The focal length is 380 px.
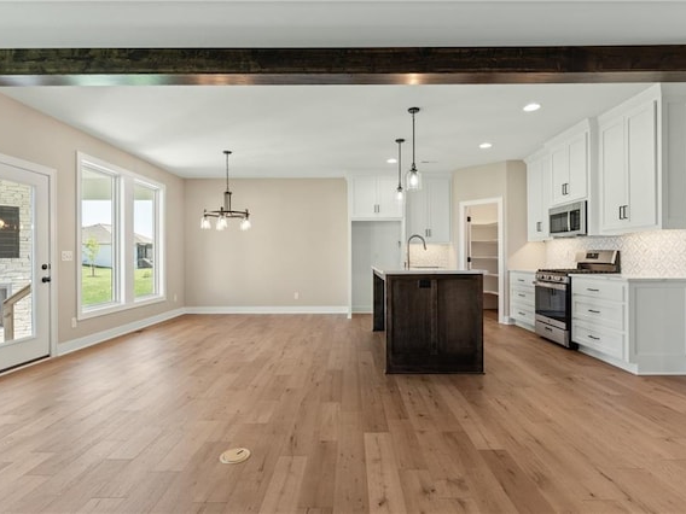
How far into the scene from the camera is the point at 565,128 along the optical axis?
479 cm

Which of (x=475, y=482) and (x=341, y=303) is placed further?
(x=341, y=303)

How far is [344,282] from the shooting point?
7763 millimetres

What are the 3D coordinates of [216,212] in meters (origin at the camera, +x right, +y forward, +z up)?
(-1.96, 6.01, 0.69)

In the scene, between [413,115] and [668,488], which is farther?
[413,115]

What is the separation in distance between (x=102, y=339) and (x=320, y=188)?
14.9ft

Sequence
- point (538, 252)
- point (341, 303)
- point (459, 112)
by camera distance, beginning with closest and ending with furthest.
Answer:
point (459, 112), point (538, 252), point (341, 303)

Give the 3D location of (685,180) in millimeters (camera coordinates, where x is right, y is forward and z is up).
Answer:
(3316, 3622, 741)

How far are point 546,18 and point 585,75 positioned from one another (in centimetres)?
66

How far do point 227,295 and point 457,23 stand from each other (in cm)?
656

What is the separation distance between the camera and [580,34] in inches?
108

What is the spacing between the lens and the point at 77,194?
16.2 feet

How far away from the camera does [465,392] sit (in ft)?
10.5

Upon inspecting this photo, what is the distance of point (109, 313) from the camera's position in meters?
5.54

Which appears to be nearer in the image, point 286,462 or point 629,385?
point 286,462

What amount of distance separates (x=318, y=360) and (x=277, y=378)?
72 centimetres

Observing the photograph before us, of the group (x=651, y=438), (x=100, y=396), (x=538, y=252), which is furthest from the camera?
(x=538, y=252)

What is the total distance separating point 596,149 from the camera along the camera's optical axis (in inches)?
177

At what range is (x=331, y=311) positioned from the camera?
7749mm

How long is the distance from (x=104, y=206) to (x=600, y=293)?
21.7ft

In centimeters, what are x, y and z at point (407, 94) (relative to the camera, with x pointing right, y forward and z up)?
(64, 375, 160)

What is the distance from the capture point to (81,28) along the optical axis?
2.76m

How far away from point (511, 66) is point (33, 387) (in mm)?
4817
